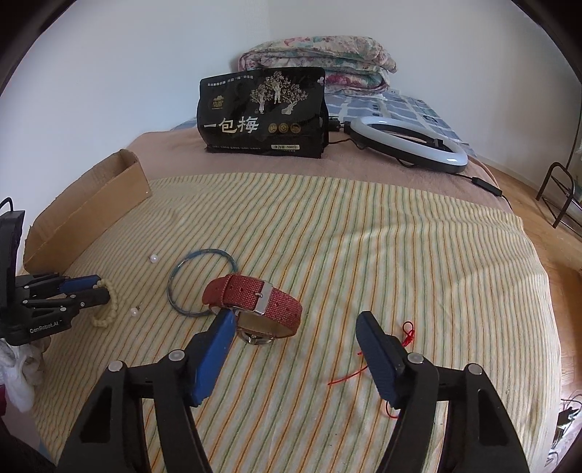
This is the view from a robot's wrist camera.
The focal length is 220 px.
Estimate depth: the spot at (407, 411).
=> approx. 1.8 in
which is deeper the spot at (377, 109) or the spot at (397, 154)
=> the spot at (377, 109)
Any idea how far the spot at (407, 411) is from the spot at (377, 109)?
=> approx. 34.0 in
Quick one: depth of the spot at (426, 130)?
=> approx. 16.1 in
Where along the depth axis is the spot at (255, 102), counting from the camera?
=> approx. 12.1 in
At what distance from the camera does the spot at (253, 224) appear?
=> approx. 9.1 in
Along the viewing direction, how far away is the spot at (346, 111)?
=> approx. 23.7 in
